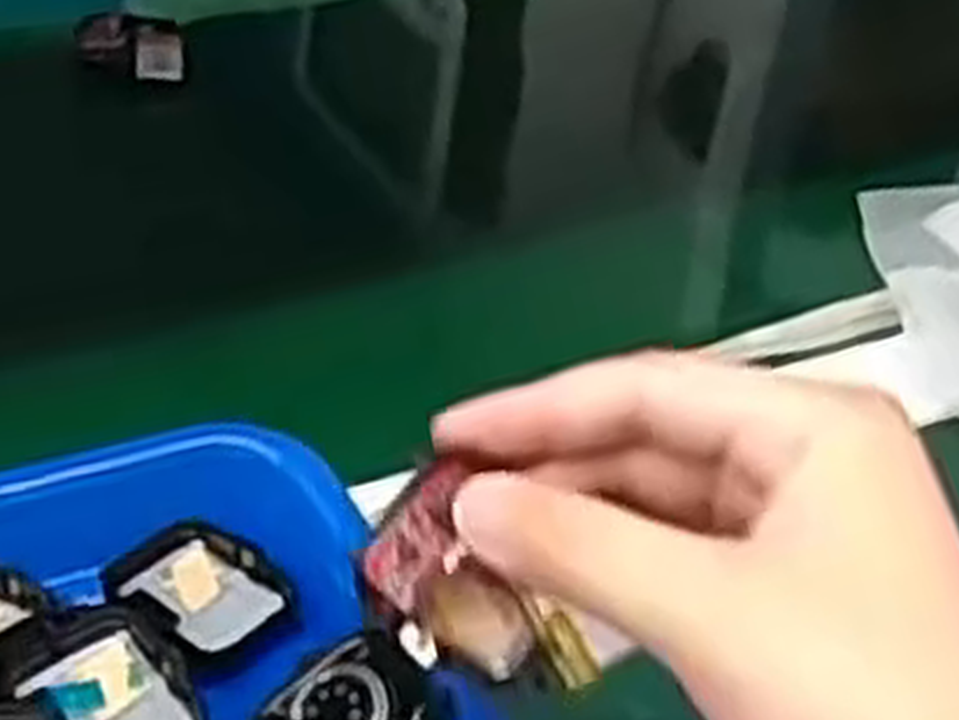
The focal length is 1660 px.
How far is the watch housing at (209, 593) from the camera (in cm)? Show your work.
Opposite edges: (140, 543), (268, 632)
Physical span ~ 3.9 cm
Apparent span = sqrt((268 - 140)**2 + (632 - 543)**2) = 156 px
Distance = focal length * physical span / apparent span = 1660 * 3.9 / 156 = 41.5 cm
